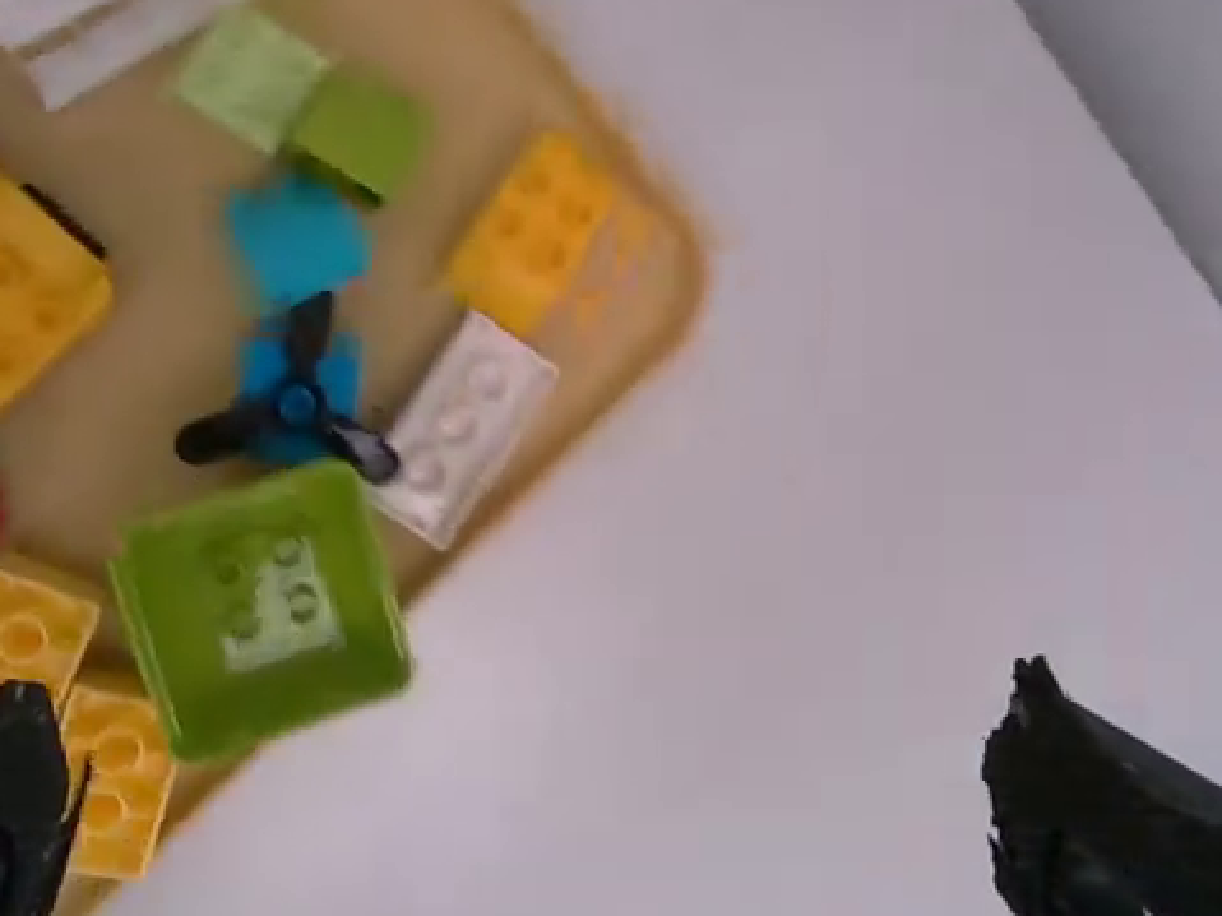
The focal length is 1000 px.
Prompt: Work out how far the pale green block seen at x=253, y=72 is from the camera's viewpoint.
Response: around 28 cm

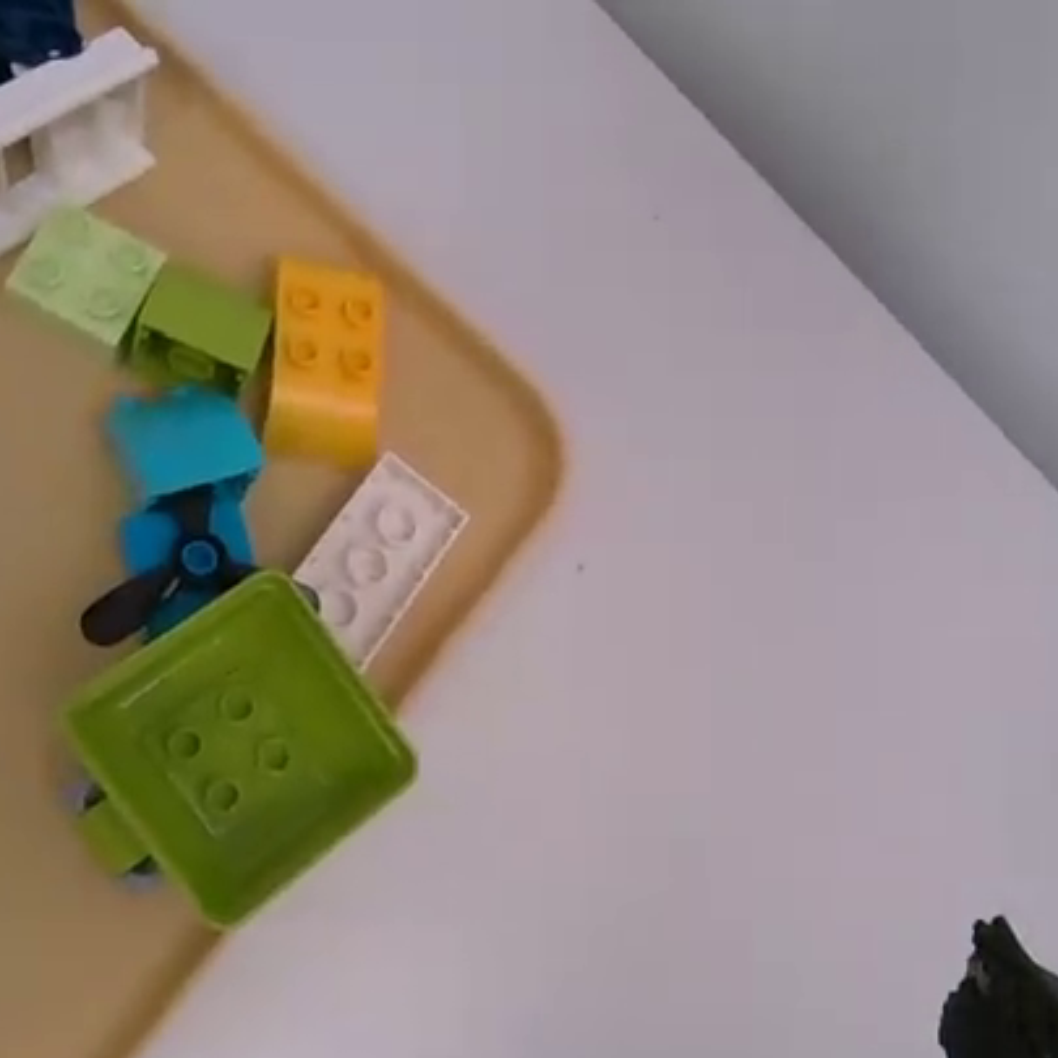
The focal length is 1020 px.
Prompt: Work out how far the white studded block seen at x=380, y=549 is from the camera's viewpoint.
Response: around 30 cm

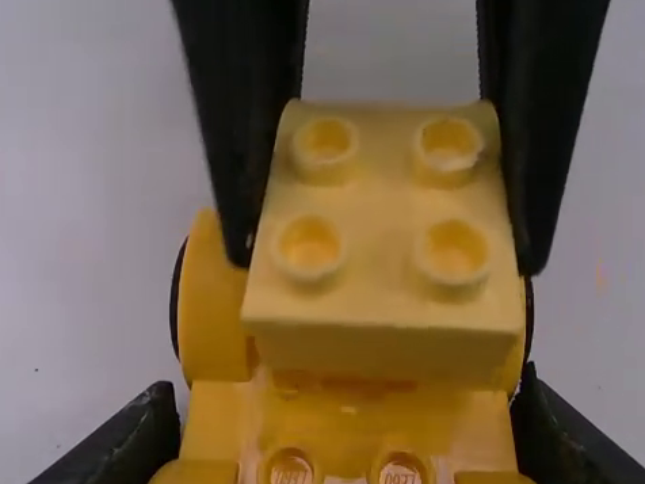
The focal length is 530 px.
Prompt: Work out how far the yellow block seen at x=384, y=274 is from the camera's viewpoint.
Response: around 6 cm

